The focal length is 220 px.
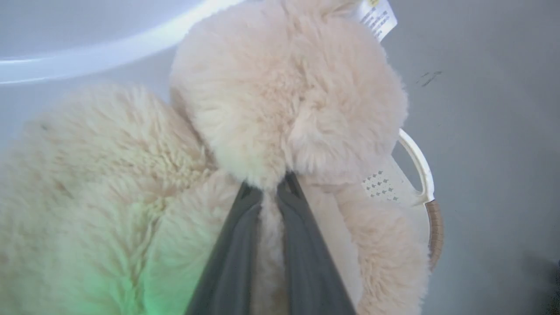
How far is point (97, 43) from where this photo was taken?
7.08 inches

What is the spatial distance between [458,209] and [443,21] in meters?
0.501

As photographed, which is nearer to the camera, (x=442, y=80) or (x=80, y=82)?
(x=80, y=82)

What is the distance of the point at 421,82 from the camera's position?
47.9 centimetres

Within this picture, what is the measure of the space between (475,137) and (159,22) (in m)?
0.582

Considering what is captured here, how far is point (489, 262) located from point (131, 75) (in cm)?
59.2

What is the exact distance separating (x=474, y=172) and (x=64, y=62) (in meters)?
0.625

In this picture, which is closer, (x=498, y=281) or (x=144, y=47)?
(x=144, y=47)

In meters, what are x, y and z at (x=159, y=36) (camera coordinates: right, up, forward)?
(-0.109, 0.108, 0.195)

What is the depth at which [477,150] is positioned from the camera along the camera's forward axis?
16.50 inches

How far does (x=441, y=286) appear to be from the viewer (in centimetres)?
33.8

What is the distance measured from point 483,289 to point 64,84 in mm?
625

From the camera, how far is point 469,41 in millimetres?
524

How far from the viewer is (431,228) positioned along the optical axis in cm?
23.3

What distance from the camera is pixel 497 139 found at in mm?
426

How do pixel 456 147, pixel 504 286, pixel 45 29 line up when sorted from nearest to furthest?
pixel 45 29, pixel 504 286, pixel 456 147

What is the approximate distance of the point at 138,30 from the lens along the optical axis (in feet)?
0.616

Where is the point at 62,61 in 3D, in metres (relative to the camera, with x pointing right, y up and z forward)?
(-0.181, 0.077, 0.172)

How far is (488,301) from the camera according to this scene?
325mm

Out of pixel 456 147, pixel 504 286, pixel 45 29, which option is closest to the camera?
pixel 45 29

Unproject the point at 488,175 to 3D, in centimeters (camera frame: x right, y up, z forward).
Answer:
(41.7, -4.6, 40.0)

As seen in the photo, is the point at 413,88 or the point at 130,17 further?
the point at 413,88

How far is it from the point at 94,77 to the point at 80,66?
0.013 m
